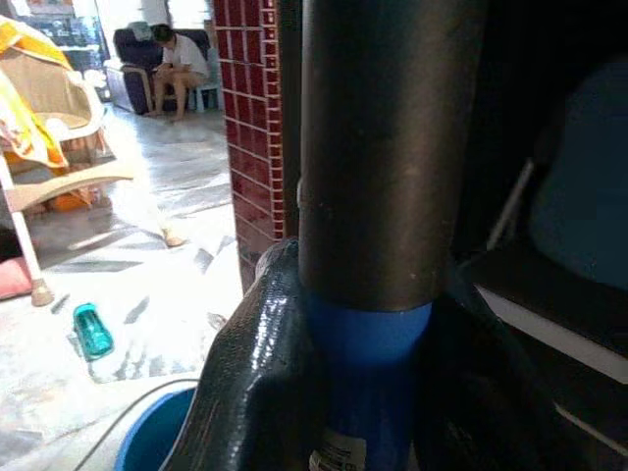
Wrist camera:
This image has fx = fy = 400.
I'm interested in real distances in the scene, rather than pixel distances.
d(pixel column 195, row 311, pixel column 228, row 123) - 30.7 inches
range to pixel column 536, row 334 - 29.1 inches
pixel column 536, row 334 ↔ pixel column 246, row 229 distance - 23.2 inches
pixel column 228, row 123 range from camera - 29.0 inches
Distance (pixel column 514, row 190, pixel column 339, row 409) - 39.2 inches
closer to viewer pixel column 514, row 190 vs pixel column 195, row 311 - Pixel column 514, row 190
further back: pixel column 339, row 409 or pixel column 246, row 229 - Pixel column 246, row 229
